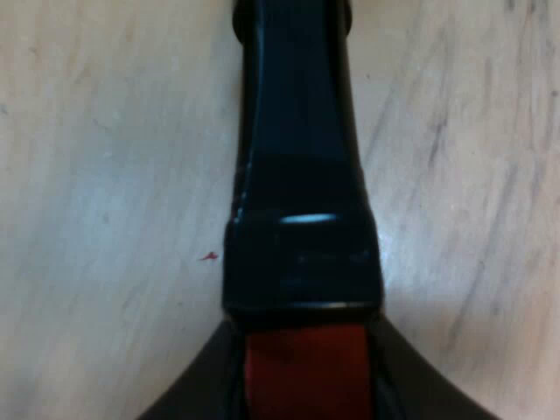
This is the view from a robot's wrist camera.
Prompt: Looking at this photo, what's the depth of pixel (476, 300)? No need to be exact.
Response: 0.16 metres

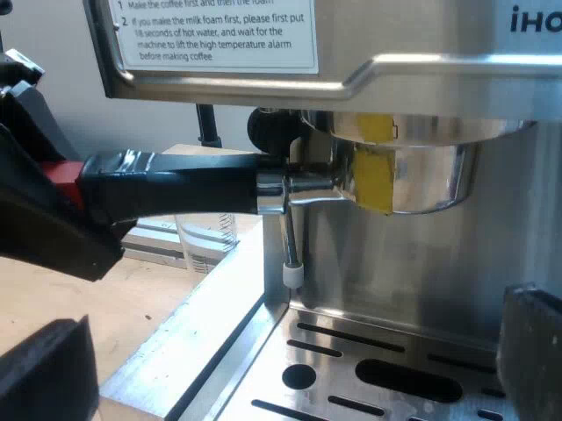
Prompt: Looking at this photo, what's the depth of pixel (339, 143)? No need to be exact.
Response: 0.22 metres

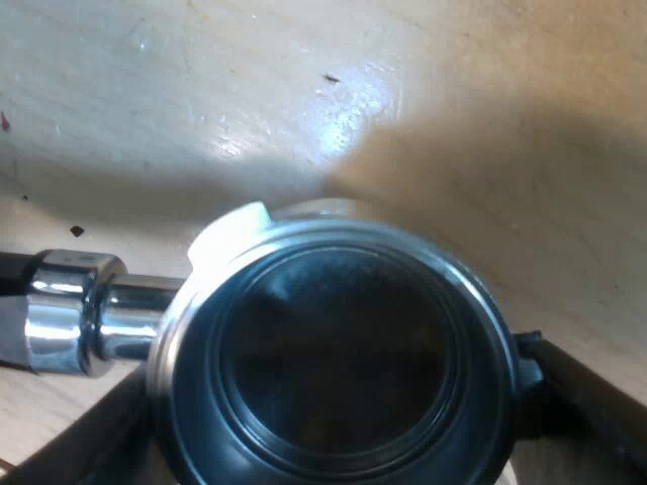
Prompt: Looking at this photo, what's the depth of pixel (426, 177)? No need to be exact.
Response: 0.17 metres

